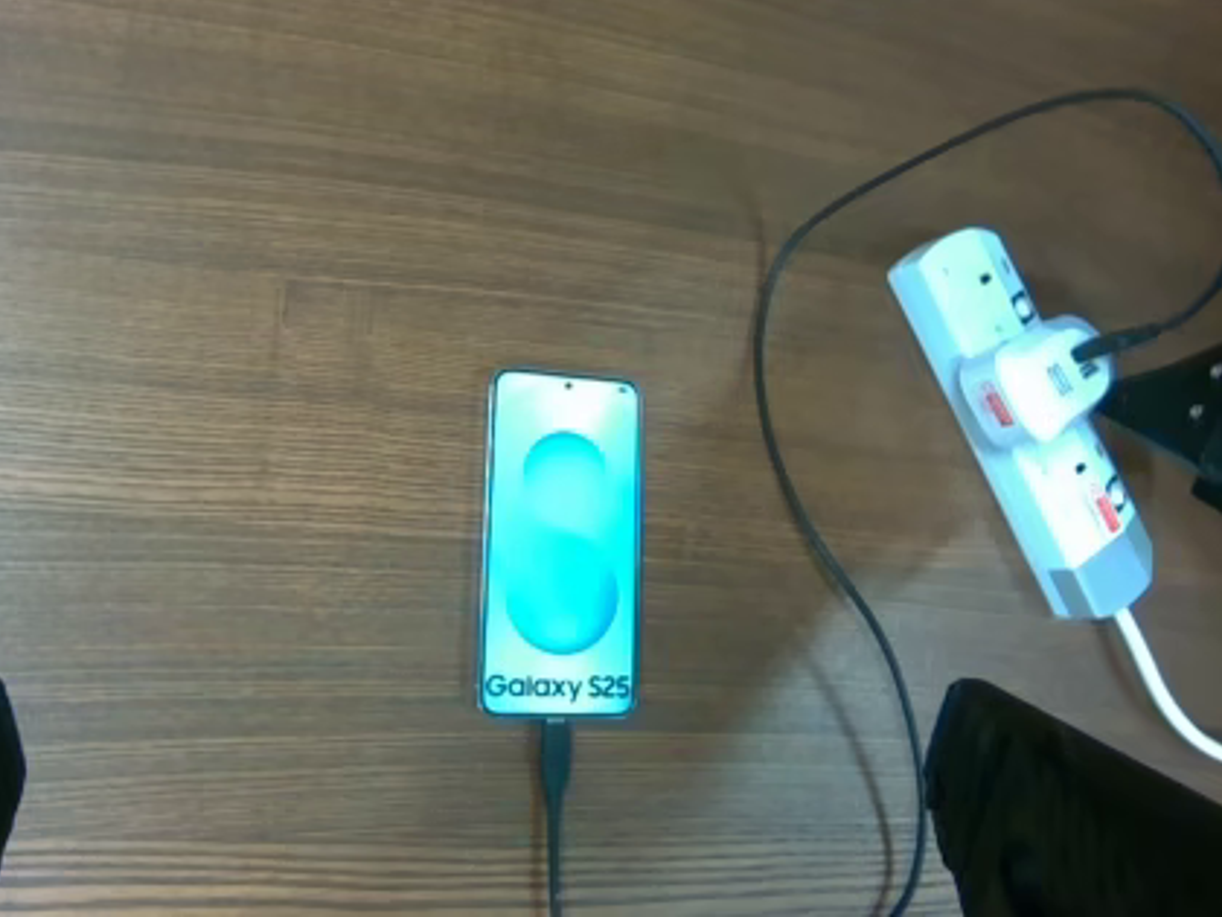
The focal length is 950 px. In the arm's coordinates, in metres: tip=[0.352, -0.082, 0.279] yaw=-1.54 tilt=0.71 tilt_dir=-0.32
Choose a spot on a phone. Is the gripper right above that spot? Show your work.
Phone: pixel (562, 481)
Spot straight below the gripper: (265, 621)
Offset right in the picture ~ 0.124 m
Offset up in the picture ~ 0.059 m
Picture right, in the arm's axes = (cos(yaw), sin(yaw)) = (cos(-1.54), sin(-1.54)) = (0.031, -1.000)
Picture up, in the arm's axes = (-sin(yaw), cos(yaw)) = (1.000, 0.031)
Move = offset right * picture right + offset up * picture up = 0.124 * (0.031, -1.000) + 0.059 * (1.000, 0.031) = (0.063, -0.122) m
New position = tip + move = (0.352, -0.082) + (0.063, -0.122) = (0.415, -0.204) m
Distance to move = sqrt(0.063**2 + (-0.122)**2) = 0.137 m
Lined up (within 0.02 m)? 0.137 >= 0.02, so no
